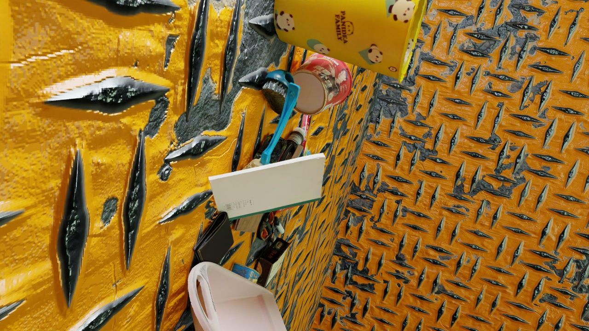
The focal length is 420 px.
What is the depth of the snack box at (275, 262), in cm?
122.4
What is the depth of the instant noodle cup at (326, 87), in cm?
98.9
